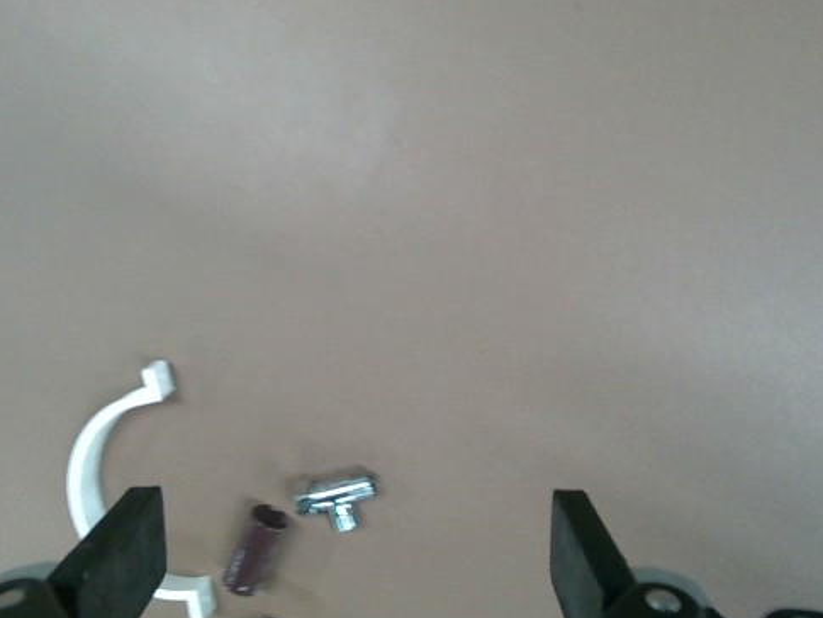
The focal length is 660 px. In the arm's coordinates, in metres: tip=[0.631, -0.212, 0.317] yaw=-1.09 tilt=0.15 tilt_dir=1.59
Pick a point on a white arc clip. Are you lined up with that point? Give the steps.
White arc clip: at (87, 460)
Going straight down, the gripper lands at: (443, 352)
Gap right in the picture ≈ -0.279 m
Gap up in the picture ≈ -0.086 m
Picture right, in the arm's axes = (cos(yaw), sin(yaw)) = (cos(-1.09), sin(-1.09)) = (0.462, -0.887)
Picture up, in the arm's axes = (-sin(yaw), cos(yaw)) = (0.887, 0.462)
Move = gap right × picture right + gap up × picture up = -0.279 × (0.462, -0.887) + (-0.086) × (0.887, 0.462) = (-0.205, 0.208) m
Target = tip + move = (0.631, -0.212) + (-0.205, 0.208) = (0.426, -0.004) m
Distance to move = √((-0.205)² + 0.208²) = 0.292 m
Lined up (within 0.02 m)? 0.292 ≥ 0.02, so no
